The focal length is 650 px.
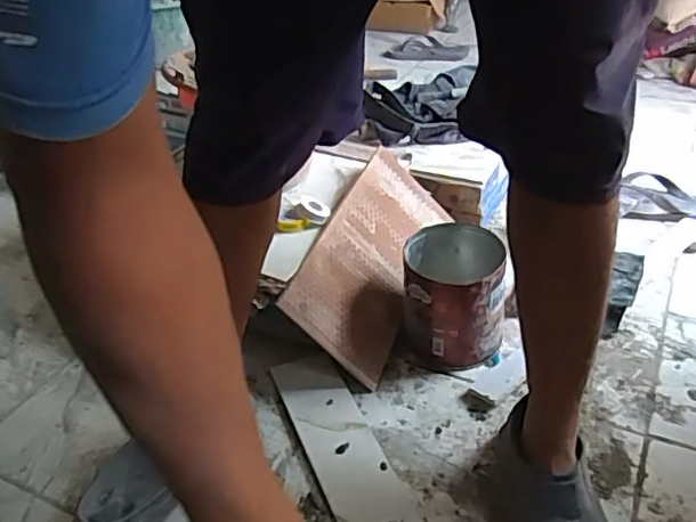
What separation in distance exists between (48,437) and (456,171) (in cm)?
80.3

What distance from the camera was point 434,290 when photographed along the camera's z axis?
2.939 ft

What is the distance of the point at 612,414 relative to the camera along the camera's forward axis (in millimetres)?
875

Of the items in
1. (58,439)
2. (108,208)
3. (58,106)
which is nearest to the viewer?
(58,106)

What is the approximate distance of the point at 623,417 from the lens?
34.29 inches

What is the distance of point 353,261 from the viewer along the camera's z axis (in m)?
0.988

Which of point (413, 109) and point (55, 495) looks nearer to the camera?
point (55, 495)

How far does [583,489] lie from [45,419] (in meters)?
0.709

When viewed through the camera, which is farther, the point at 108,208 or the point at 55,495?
the point at 55,495

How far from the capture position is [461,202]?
1.197 m

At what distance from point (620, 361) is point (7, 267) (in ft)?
3.519

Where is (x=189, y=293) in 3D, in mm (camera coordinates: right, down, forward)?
(-81, 17, 333)

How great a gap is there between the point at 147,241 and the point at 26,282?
978 mm

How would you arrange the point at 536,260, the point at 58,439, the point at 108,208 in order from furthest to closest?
the point at 58,439
the point at 536,260
the point at 108,208

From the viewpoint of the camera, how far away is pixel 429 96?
4.674ft

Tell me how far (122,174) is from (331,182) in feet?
2.848

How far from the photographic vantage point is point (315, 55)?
620 millimetres

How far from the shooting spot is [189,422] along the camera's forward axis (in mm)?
325

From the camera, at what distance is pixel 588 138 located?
22.99 inches

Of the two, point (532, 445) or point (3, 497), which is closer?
point (532, 445)

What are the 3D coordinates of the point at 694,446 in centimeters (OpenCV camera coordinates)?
(44.5, 23.8, 83.4)

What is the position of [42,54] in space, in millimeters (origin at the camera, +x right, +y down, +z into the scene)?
(-111, -75, 236)

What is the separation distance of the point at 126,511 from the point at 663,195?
1114 millimetres
